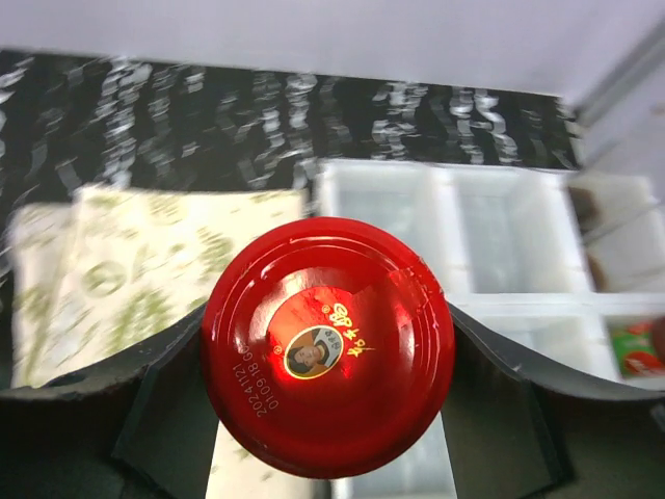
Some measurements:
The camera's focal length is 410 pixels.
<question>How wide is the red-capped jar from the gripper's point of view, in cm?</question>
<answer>Around 6.6 centimeters.</answer>
